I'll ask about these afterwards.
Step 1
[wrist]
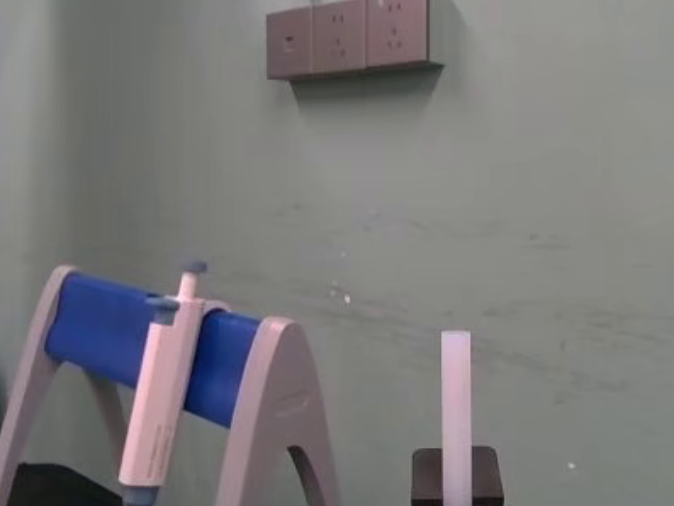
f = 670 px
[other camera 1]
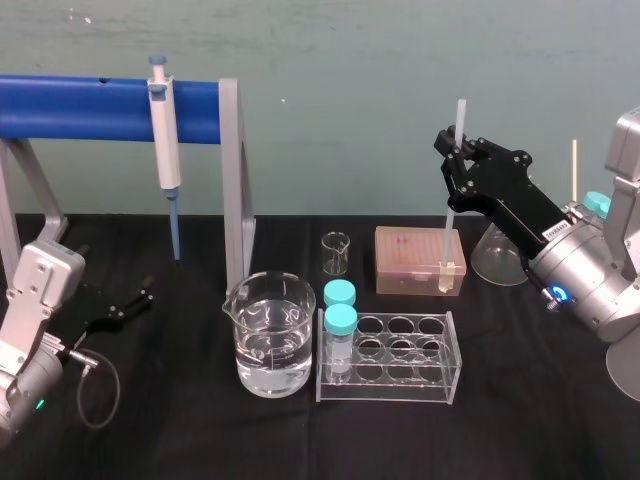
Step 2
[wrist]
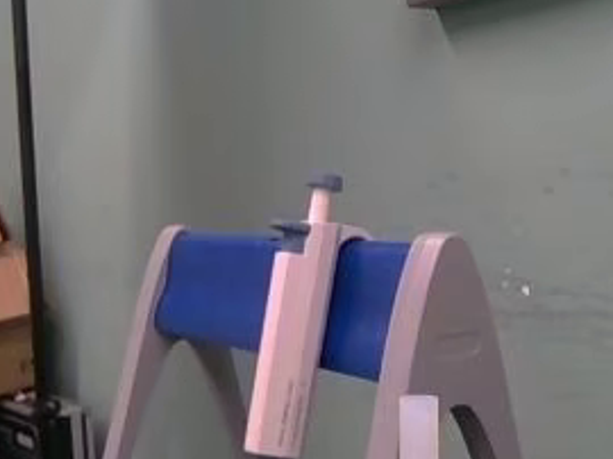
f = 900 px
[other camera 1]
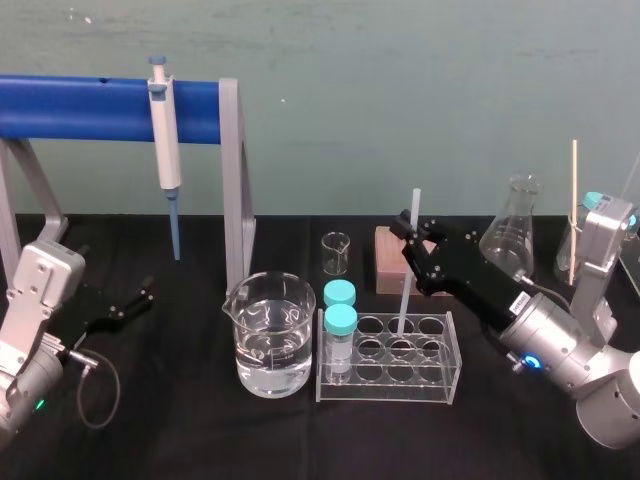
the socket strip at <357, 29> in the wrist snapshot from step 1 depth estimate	0.779 metres.
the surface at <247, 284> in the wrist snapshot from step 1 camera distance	1.007 metres.
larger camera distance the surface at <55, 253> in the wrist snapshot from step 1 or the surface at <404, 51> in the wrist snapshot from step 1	The surface at <55, 253> in the wrist snapshot from step 1.
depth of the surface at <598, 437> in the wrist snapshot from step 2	0.783 metres.
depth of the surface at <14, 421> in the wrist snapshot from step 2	1.752 metres.
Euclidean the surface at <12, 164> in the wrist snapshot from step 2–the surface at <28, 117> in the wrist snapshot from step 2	0.898 metres.
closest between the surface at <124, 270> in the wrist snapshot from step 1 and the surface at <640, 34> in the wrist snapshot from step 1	The surface at <640, 34> in the wrist snapshot from step 1.
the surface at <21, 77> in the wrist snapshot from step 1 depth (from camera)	1.429 metres.
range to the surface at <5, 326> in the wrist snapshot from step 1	1.568 metres.
